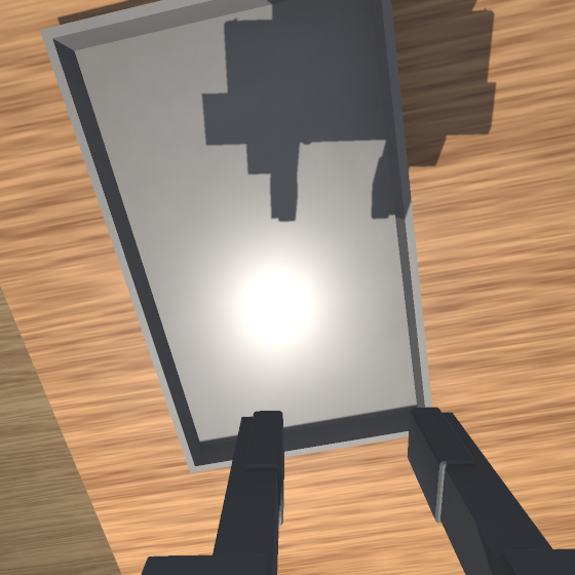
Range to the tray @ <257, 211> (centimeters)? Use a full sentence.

Looking through the camera, the tray @ <257, 211> is about 22.2 centimeters away.

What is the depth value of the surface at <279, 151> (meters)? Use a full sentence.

The camera is separated from the surface at <279, 151> by 0.212 meters.

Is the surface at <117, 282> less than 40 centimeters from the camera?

yes

